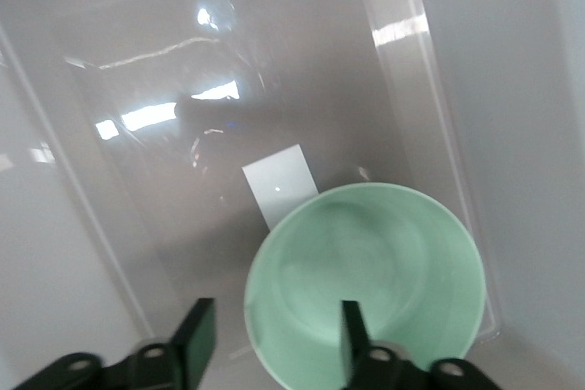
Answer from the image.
Prompt: The gripper needs to line up with the bowl seen at (379,273); what side-to-side move does that take?
(A) 6 centimeters left (B) 6 centimeters right
Response: B

Prompt: Determine whether the gripper is lined up with the white label seen at (280,184) to a tolerance of 3 centimeters.
(A) Yes (B) No
Response: B

Prompt: Along the gripper's forward direction, how far do the fingertips have left to the bowl seen at (379,273)?
(A) 4 centimeters (B) 17 centimeters (C) 8 centimeters
Response: C

